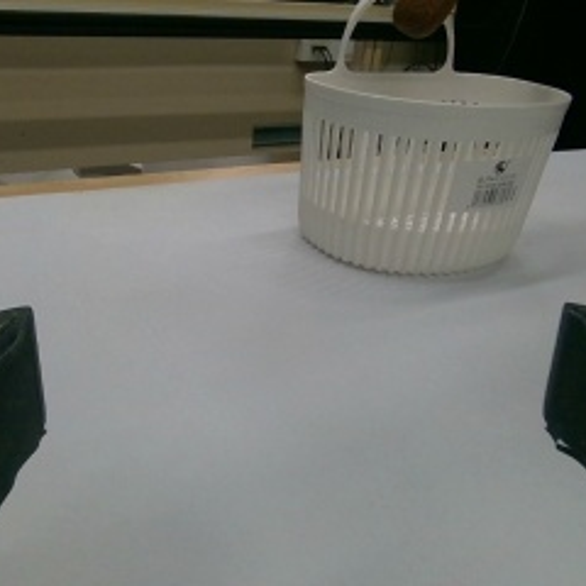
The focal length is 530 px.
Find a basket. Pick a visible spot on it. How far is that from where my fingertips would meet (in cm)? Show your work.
Where the fingertips would meet: pixel (282, 328), depth ≈ 11.4 cm
Basket: pixel (428, 142), depth ≈ 27.4 cm
Forward = object depth - fingertip depth = 27.4 - 11.4 = 16.0 cm
Right of the fingertips ≈ 8.9 cm
Down from the fingertips ≈ -8.5 cm
Straight-line distance = √(forward² + right² + down²) = √(16.0² + 8.9² + (-8.5)²) = 20.2 cm
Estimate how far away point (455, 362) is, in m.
0.25
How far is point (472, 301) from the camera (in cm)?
29.6
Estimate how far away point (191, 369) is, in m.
0.23
